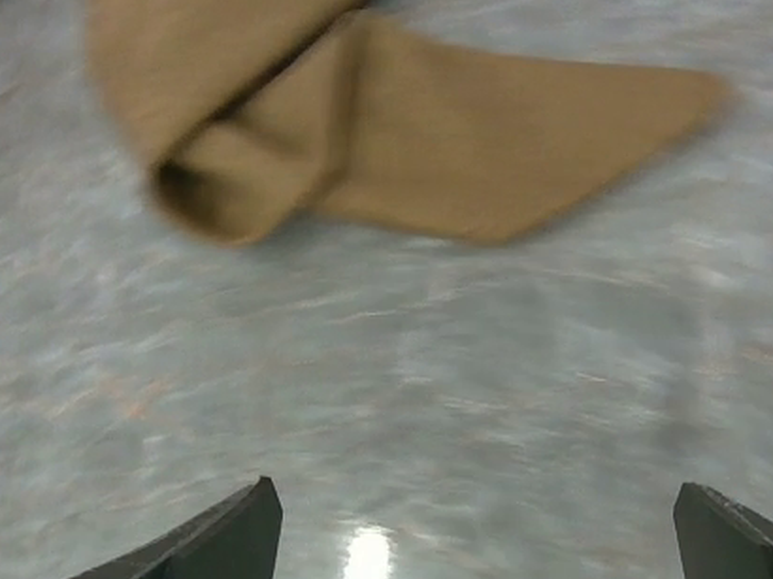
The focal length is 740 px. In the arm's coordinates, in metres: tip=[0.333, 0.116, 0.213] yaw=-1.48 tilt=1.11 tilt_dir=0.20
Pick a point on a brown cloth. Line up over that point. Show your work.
Brown cloth: at (268, 99)
Going straight down, the gripper lands at: (567, 547)
Gap right in the picture ≈ -0.134 m
Gap up in the picture ≈ 0.215 m
Picture right, in the arm's axes = (cos(yaw), sin(yaw)) = (cos(-1.48), sin(-1.48)) = (0.091, -0.996)
Picture up, in the arm's axes = (-sin(yaw), cos(yaw)) = (0.996, 0.091)
Move = gap right * picture right + gap up * picture up = -0.134 * (0.091, -0.996) + 0.215 * (0.996, 0.091) = (0.202, 0.153) m
Goal = tip + move = (0.333, 0.116) + (0.202, 0.153) = (0.535, 0.269) m
Length of the move = sqrt(0.202^2 + 0.153^2) = 0.253 m
Already lined up (within 0.02 m)? 0.253 >= 0.02, so no
